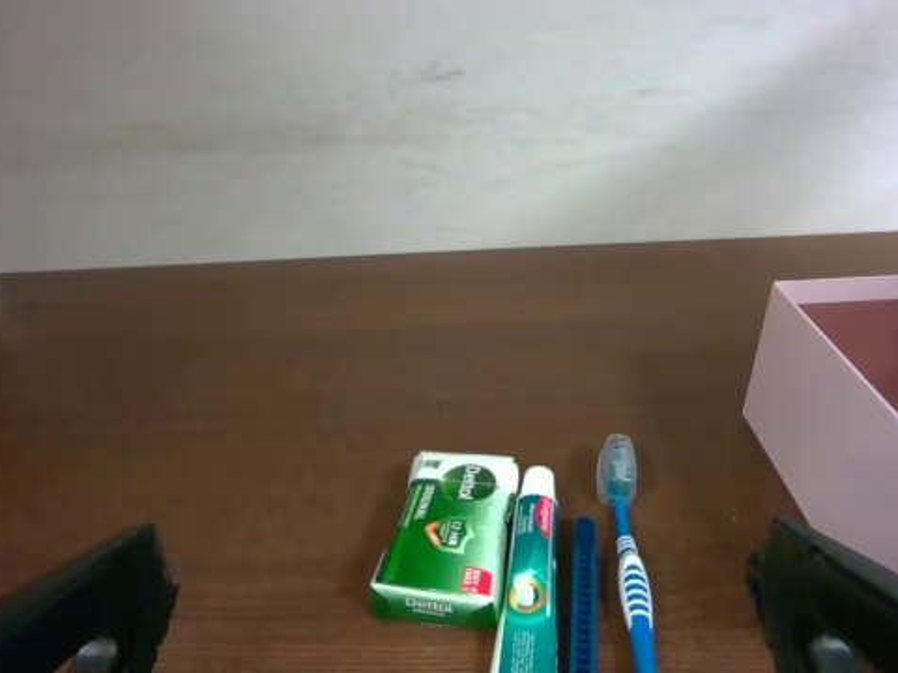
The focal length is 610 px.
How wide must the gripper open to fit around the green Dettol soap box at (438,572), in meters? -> 0.050 meters
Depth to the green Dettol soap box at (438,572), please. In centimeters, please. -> 26.4 centimeters
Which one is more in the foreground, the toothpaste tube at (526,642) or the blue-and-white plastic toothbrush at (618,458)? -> the toothpaste tube
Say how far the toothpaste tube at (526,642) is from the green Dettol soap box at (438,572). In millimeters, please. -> 46 millimeters
